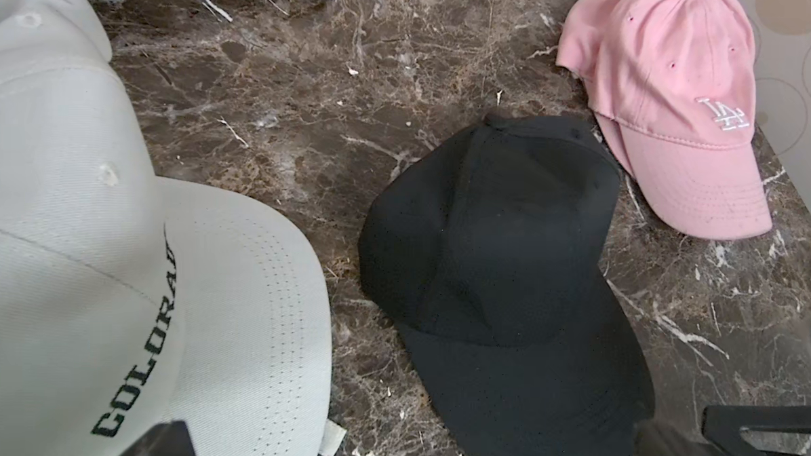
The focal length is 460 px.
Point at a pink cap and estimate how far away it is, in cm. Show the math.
Position in the image: (657, 41)
Endpoints: (596, 115), (754, 100)
Apparent size = √((754 − 596)² + (115 − 100)²) = 159 px
Actual size ≈ 14.1 cm
Distance from the camera = focal length × actual size / apparent size = 460 × 14.1 / 159 = 40.8 cm
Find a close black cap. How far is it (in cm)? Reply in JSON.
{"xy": [485, 230], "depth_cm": 24.6}
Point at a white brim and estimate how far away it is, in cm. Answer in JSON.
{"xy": [250, 400], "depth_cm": 22.5}
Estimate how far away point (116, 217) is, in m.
0.16
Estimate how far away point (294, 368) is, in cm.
23.9
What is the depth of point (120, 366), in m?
0.17
